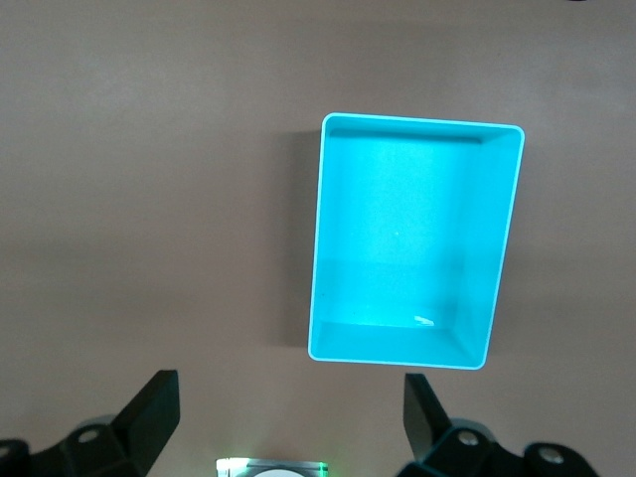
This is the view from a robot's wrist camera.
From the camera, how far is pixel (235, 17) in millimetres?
509 millimeters
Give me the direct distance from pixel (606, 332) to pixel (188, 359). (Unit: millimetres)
670 millimeters
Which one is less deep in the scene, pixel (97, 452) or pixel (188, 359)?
pixel (97, 452)
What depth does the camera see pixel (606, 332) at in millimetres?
603 millimeters
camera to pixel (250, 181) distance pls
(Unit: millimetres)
559 millimeters
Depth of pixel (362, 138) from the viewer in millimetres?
545 millimeters
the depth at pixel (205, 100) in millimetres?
534 millimeters
